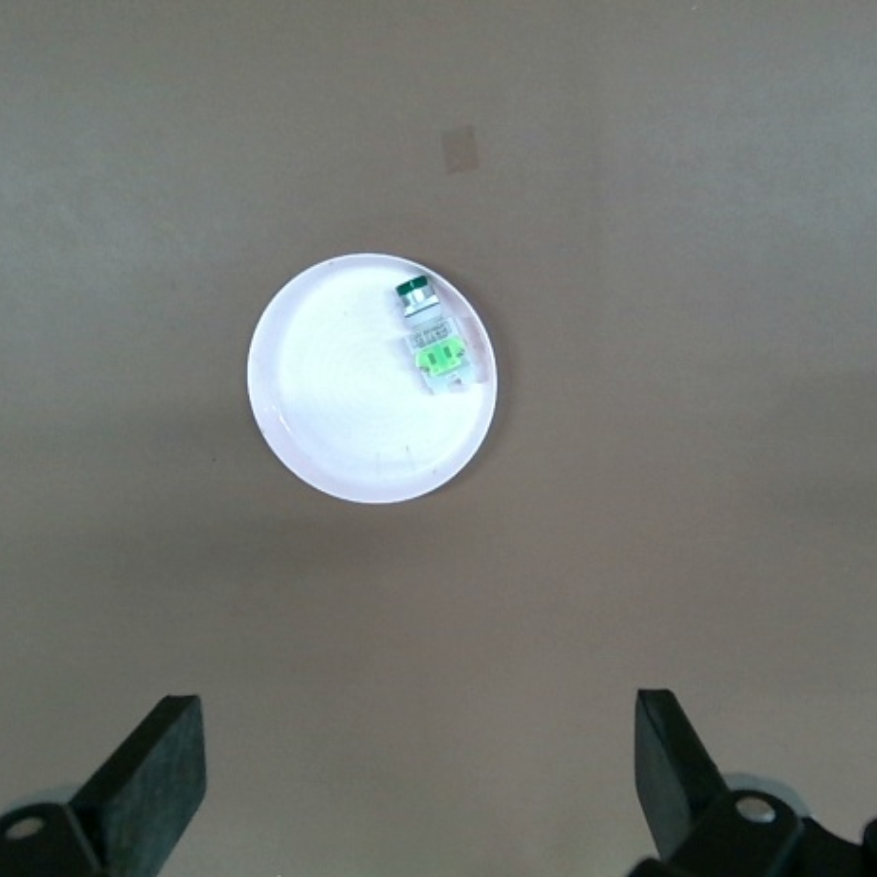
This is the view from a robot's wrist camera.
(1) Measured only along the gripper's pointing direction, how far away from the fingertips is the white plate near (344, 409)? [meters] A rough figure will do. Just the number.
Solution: 0.40
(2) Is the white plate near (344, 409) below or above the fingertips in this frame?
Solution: Above.
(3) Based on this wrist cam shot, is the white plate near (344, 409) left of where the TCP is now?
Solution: Yes.
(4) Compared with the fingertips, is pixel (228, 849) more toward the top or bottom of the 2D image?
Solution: Bottom.
